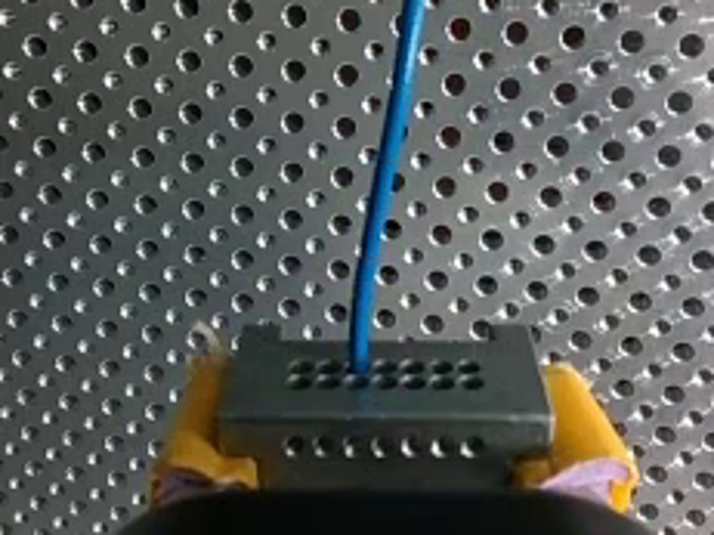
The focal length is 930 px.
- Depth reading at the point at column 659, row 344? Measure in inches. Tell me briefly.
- Depth: 14.7 in.
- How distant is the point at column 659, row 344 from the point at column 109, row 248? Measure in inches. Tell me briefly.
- approx 9.0 in
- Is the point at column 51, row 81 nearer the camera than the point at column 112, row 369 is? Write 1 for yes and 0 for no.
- 1
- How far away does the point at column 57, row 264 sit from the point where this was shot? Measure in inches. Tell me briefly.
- About 15.6 in.
